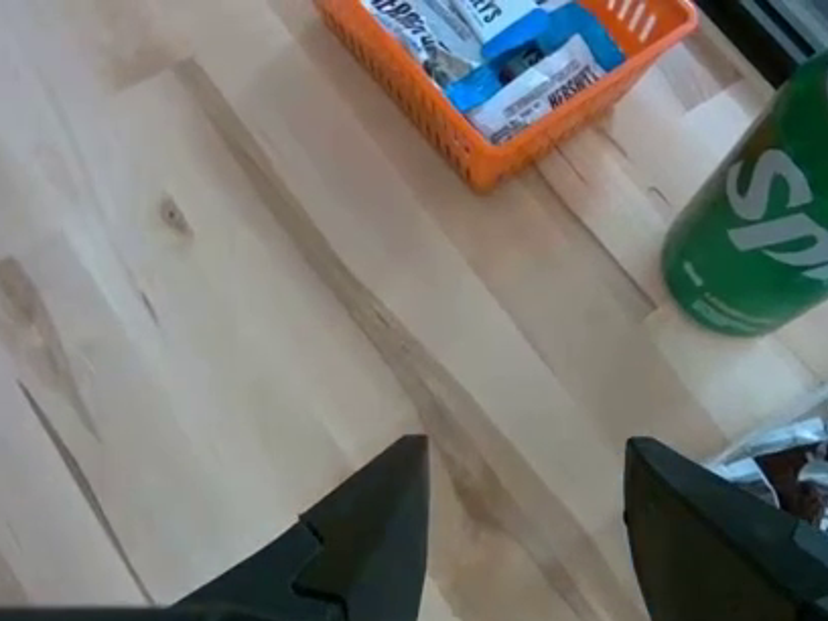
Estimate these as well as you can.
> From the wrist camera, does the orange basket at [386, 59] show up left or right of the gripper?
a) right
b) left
b
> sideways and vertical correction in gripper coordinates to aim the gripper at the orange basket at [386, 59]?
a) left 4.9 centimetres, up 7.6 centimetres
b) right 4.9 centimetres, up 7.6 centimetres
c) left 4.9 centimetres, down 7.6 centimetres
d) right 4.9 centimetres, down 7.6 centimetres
a
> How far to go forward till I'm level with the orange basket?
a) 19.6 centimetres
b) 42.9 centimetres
a
